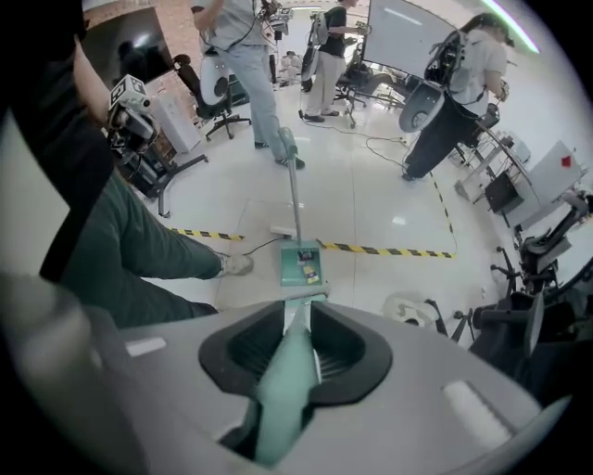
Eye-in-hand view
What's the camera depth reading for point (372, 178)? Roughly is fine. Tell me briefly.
The camera is 1.08 metres from point (372, 178).
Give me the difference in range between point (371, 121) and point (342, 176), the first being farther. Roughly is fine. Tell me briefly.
0.49 metres more distance.
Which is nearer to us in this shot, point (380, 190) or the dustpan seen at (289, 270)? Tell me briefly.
The dustpan seen at (289, 270) is closer.
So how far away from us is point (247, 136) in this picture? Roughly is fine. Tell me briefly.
Somewhere near 1.45 metres.
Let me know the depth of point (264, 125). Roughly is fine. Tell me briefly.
Depth: 0.90 metres.
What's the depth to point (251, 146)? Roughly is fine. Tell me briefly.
The depth is 1.35 metres.
